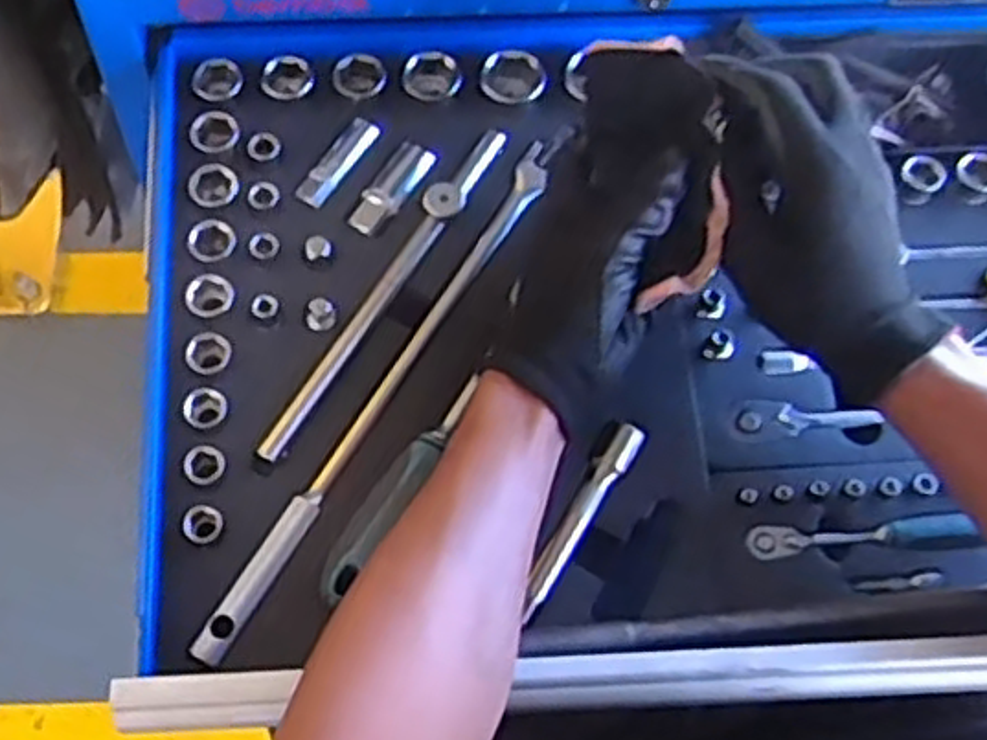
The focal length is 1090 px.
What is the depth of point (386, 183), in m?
0.638
